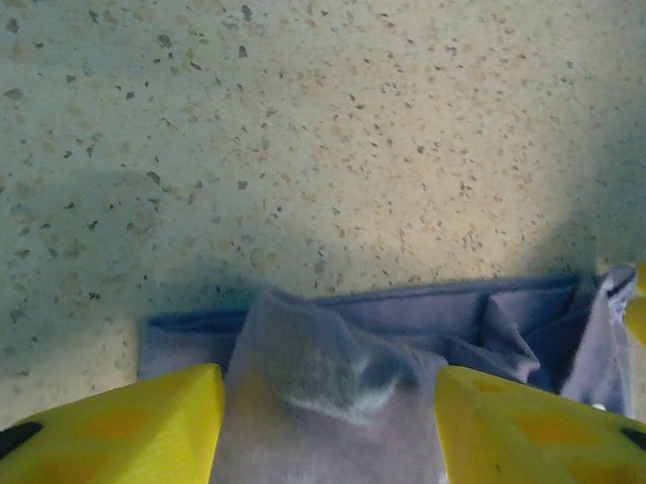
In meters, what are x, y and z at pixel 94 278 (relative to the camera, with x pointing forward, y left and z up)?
(0.105, 0.062, -0.010)

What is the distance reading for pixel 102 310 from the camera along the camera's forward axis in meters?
0.107

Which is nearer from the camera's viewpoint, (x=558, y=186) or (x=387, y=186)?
(x=387, y=186)

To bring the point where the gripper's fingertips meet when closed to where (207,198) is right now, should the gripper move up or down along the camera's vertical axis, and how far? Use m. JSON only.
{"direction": "up", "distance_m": 0.047}

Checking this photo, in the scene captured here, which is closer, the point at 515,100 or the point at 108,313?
the point at 108,313

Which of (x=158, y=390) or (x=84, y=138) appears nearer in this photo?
(x=158, y=390)

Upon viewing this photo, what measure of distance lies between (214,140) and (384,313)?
0.087 meters

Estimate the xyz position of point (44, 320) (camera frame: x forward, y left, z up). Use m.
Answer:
(0.100, 0.072, -0.020)

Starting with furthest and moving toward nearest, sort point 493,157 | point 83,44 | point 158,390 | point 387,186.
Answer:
1. point 493,157
2. point 387,186
3. point 83,44
4. point 158,390

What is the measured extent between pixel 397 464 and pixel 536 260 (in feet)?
0.451

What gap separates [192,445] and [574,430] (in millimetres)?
70

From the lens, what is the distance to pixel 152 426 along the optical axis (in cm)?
6.4

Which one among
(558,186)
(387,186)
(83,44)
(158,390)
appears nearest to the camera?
(158,390)

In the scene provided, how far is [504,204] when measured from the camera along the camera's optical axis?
0.182 m

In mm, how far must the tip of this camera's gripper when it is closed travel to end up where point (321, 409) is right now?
7

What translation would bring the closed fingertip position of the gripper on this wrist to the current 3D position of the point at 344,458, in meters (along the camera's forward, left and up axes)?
(0.006, -0.004, -0.021)

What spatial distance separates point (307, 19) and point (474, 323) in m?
0.137

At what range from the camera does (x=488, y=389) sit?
0.077 metres

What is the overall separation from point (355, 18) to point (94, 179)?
0.101m

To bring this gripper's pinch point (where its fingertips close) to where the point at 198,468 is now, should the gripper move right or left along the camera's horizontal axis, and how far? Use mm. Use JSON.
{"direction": "left", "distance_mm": 27}

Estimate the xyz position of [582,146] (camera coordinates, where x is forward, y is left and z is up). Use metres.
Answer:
(0.209, -0.140, 0.051)

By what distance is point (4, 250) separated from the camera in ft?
0.312

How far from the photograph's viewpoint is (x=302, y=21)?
12.7cm

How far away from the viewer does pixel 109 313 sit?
0.107 m

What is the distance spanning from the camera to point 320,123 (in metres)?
0.133

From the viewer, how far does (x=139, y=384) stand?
78 millimetres

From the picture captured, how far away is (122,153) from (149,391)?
64 mm
